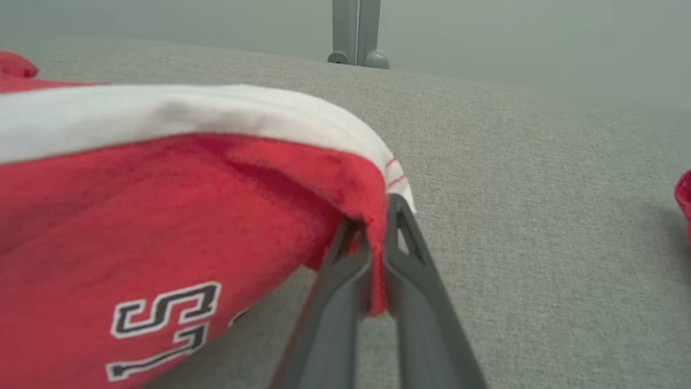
distance camera the spot at (661, 308)
[mm] Just the number.
Answer:
168
Depth of the spot at (499, 289) from the viewer? [mm] Just the number.
Answer:
171
Give me the depth of the spot at (456, 270). [mm] Just the number.
Answer:
176
The spot at (624, 29) is how far from the camera? [mm] Just the number.
Answer:
458
